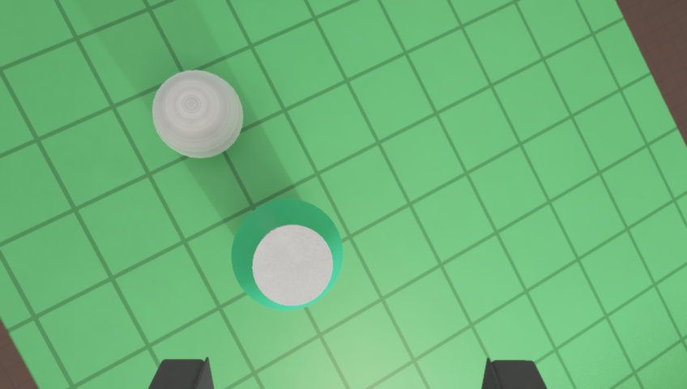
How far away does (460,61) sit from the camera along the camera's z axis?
13.73 inches

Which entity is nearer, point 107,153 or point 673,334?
point 107,153

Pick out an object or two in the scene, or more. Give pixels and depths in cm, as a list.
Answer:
- bottle (287,254): 16.2 cm
- ball (197,113): 25.8 cm

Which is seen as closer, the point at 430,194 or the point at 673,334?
the point at 430,194

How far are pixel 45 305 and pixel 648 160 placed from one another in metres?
0.483

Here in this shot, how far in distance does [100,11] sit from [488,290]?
35.6 centimetres

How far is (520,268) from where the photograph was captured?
1.142 feet

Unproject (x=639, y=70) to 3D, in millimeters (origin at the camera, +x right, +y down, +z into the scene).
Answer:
(258, -108, 376)

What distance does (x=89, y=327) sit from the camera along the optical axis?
0.294 metres

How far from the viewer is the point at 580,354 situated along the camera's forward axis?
13.90 inches

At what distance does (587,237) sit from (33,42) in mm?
445

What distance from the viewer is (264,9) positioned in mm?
325

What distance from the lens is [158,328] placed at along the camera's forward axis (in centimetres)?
30.1

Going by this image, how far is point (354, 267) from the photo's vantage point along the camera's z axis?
1.069 ft

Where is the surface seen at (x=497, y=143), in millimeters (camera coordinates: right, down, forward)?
(125, -41, 350)

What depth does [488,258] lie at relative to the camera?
0.344 m

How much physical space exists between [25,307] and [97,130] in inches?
5.01

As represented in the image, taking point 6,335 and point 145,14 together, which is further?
point 6,335
